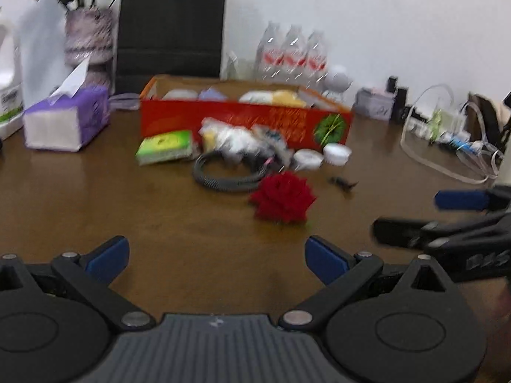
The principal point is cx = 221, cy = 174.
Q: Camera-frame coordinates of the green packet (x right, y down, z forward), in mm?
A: [-63, -29, 331]
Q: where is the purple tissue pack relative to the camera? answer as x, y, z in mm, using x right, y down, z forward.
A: [-205, -71, 333]
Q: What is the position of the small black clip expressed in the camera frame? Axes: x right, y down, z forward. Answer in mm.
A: [156, 16, 320]
